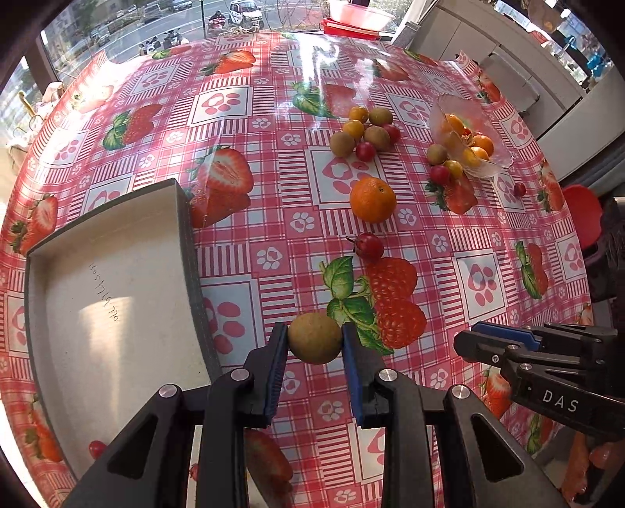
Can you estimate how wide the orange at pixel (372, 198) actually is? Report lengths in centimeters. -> 3.7 centimeters.
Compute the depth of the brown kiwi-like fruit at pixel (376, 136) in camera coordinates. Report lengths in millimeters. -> 210 millimeters.
